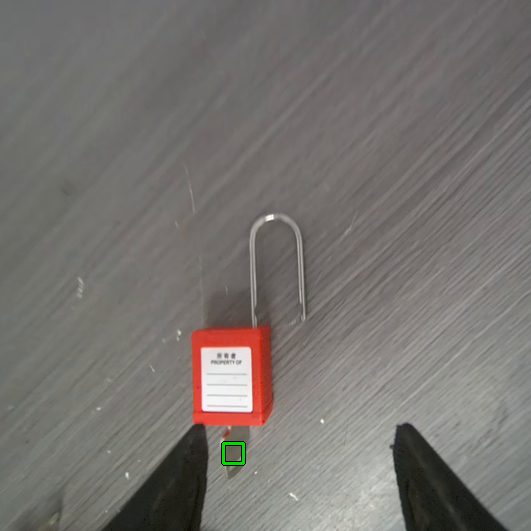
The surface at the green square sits 10.1 centimetres from the gripper's fingertips.
